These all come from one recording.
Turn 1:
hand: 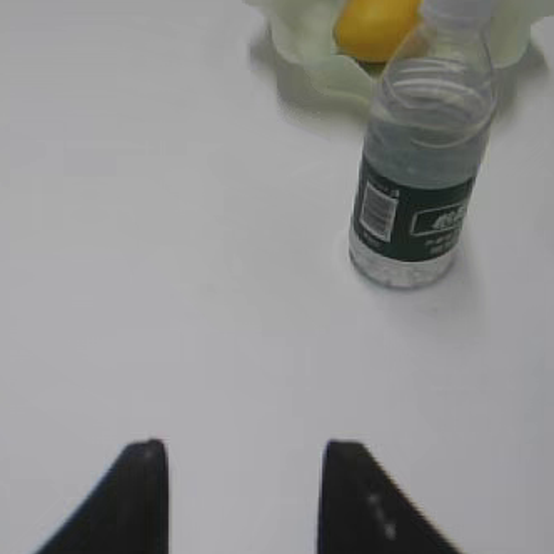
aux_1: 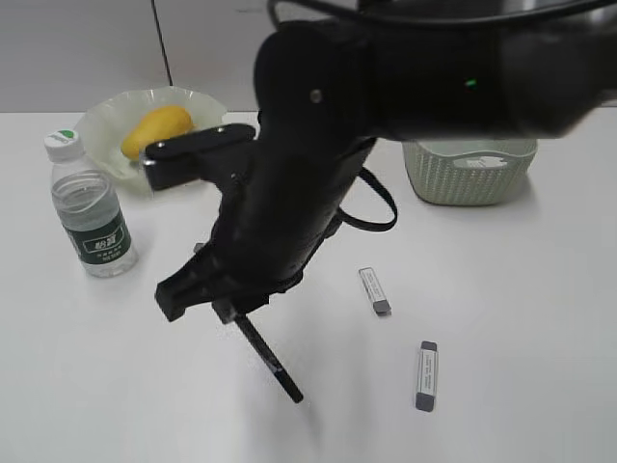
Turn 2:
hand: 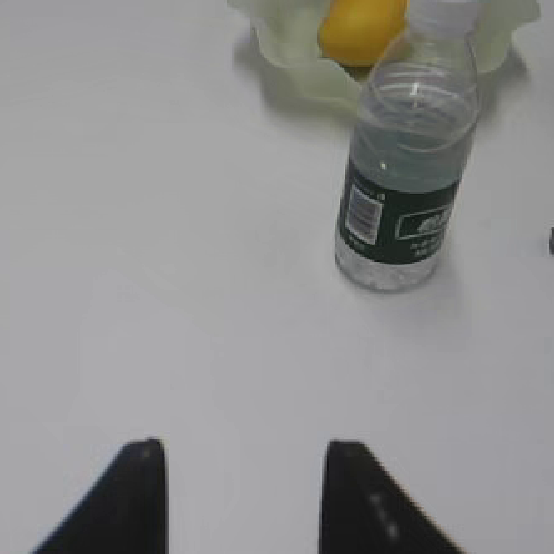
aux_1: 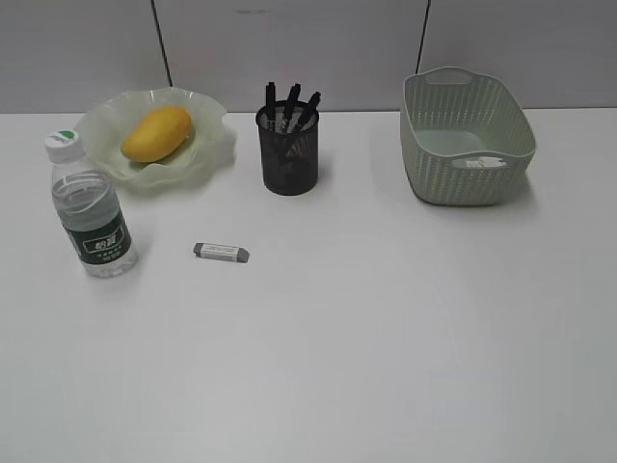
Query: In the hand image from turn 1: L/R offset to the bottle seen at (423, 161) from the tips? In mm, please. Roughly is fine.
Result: right: 90 mm
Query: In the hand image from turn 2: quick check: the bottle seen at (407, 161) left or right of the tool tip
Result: right
